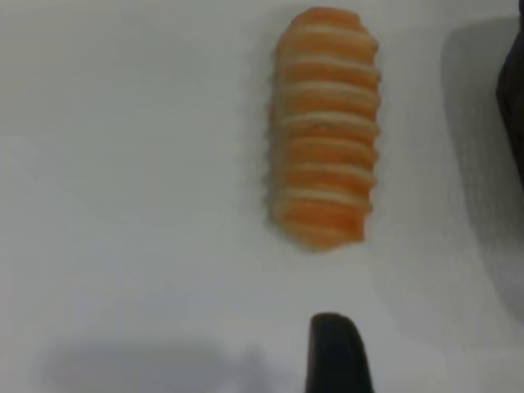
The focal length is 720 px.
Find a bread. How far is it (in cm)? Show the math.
Pixel: (326, 126)
Opposite edges: (316, 250), (329, 8)
Apparent span = sqrt((329 - 316)^2 + (250 - 8)^2) = 242 px
Physical span: about 15.1 cm
Distance from the camera = focal length * physical span / apparent span = 720 * 15.1 / 242 = 44.9 cm
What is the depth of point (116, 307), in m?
0.418
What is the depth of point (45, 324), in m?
0.412
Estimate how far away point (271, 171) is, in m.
0.444
